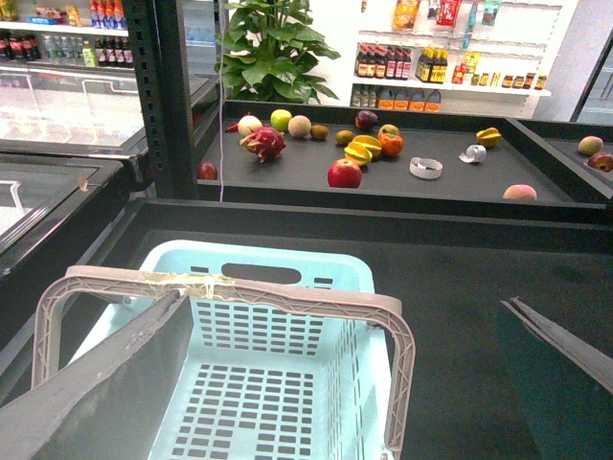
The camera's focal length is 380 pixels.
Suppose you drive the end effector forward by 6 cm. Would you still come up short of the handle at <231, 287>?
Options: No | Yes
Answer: Yes
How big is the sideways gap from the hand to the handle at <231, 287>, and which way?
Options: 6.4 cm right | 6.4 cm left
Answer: 6.4 cm left
